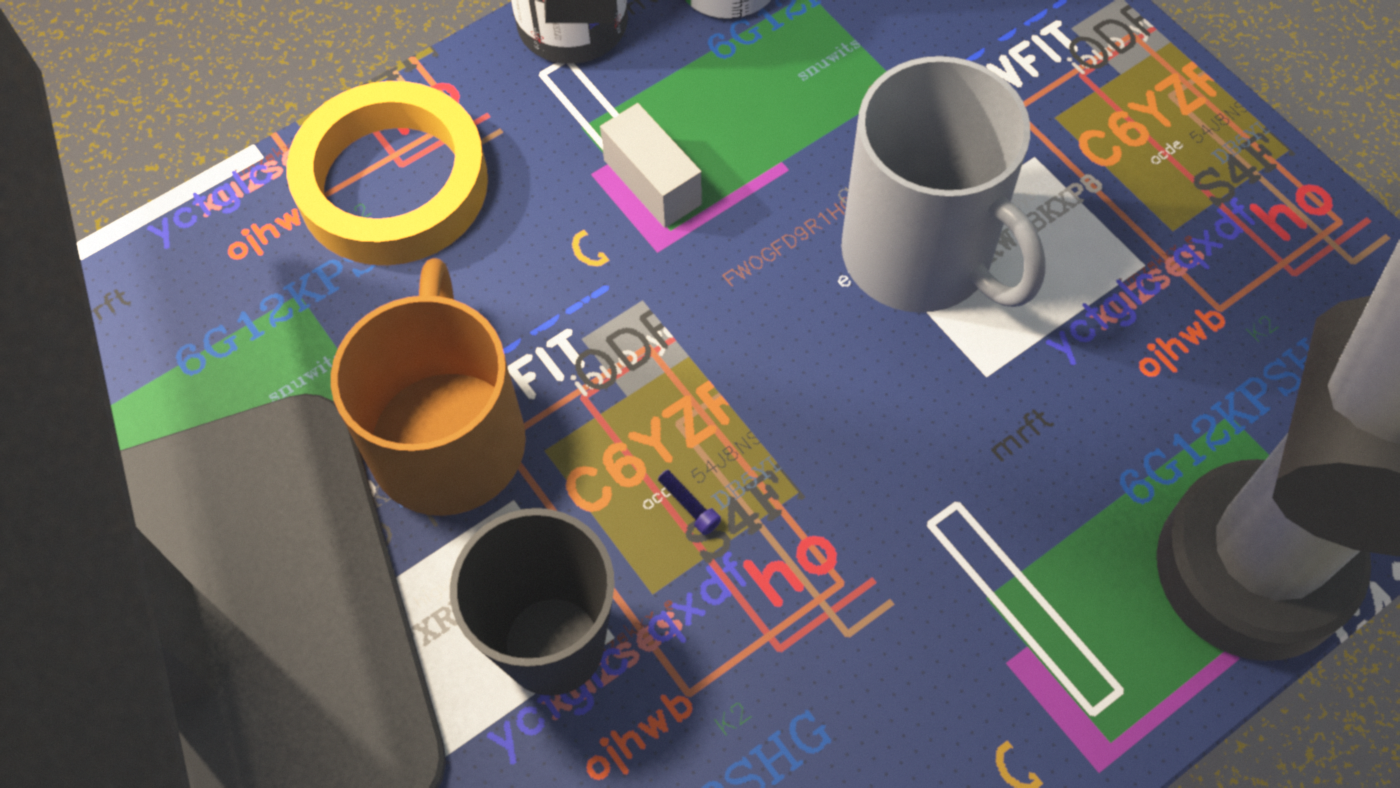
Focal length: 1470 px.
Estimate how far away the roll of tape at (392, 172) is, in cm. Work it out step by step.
Physical size ≈ 10.1 cm
Endpoints: (294, 199), (481, 148)
Size in the image = √((481 - 294)² + (199 - 148)²) = 194 px
Depth = focal length · physical size / size in the image = 1470 · 10.1 / 194 = 76.5 cm
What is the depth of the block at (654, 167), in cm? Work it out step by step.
Physical size ≈ 6.4 cm
Endpoints: (611, 119), (691, 209)
Size in the image = √((691 - 611)² + (209 - 119)²) = 120 px
Depth = focal length · physical size / size in the image = 1470 · 6.4 / 120 = 78.4 cm
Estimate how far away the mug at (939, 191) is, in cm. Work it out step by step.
Physical size ≈ 12.9 cm
Endpoints: (931, 57), (947, 308)
Size in the image = √((947 - 931)² + (308 - 57)²) = 252 px
Depth = focal length · physical size / size in the image = 1470 · 12.9 / 252 = 75.2 cm
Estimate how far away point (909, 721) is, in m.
0.672
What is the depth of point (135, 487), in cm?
71.8
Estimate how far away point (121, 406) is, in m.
0.749
